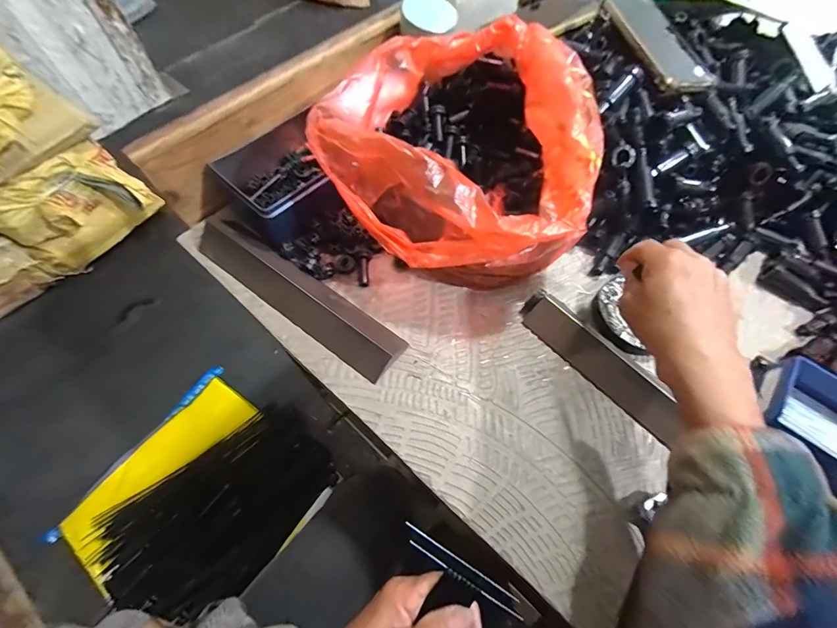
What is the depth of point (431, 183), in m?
0.32
